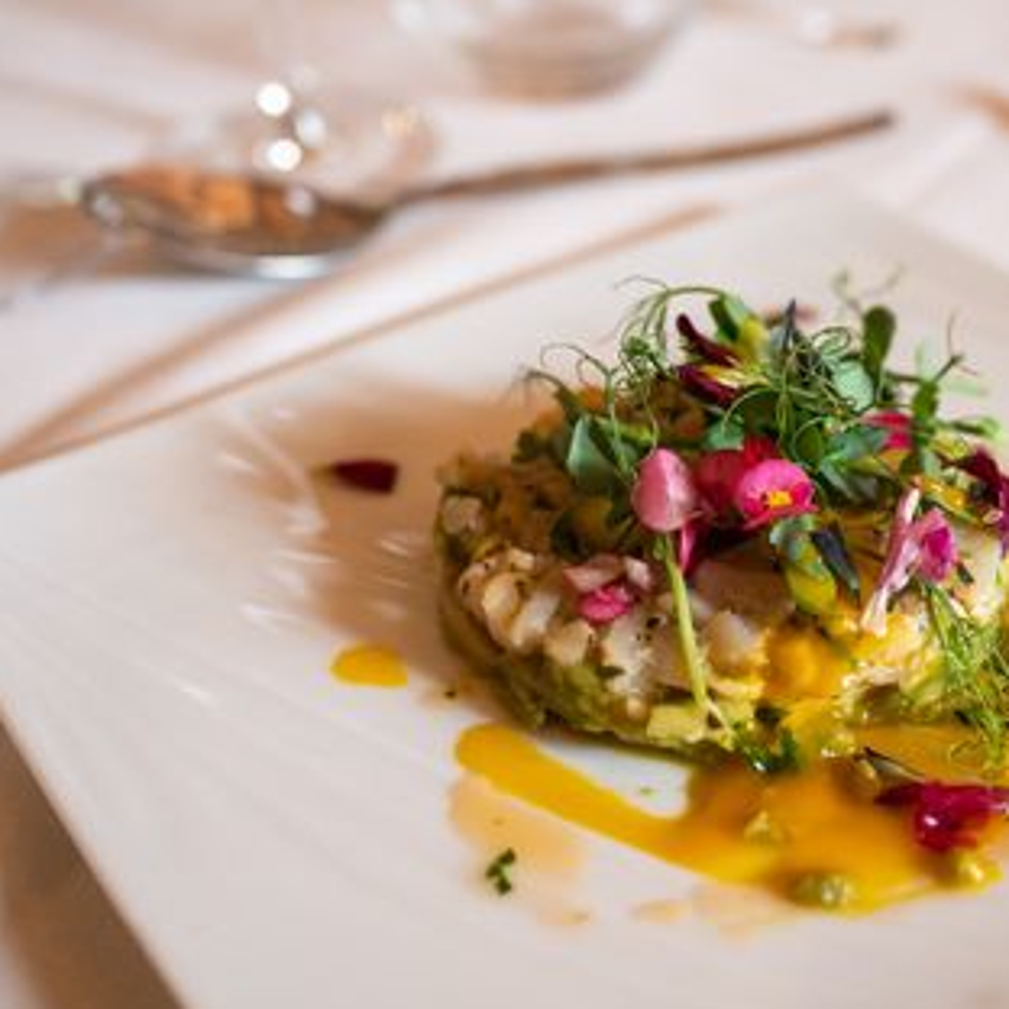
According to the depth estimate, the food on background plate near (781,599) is 43.7cm from the camera.
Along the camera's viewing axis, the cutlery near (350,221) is 57.5cm out.
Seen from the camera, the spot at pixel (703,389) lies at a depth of 45.3cm.
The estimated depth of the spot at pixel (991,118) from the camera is 64.0cm.
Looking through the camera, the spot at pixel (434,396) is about 50.7cm away.
